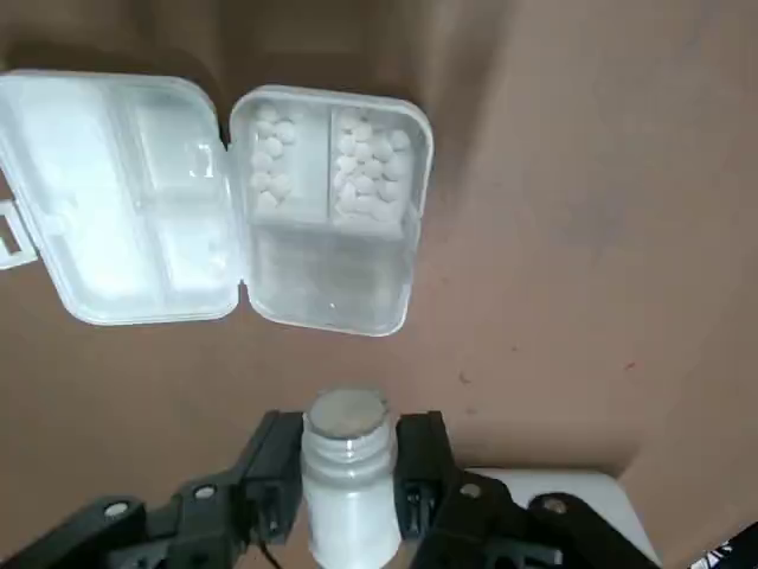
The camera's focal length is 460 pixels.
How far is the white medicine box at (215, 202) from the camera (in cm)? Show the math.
Actual size ≈ 15.1 cm
Edge pixels: (14, 195), (421, 211)
Size in pixels = sqrt((421 - 14)^2 + (211 - 195)^2) = 407 px
Distance from the camera = focal length * actual size / size in pixels = 460 * 15.1 / 407 = 17.1 cm
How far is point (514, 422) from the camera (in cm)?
31.6
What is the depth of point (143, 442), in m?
0.317
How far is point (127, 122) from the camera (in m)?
0.162
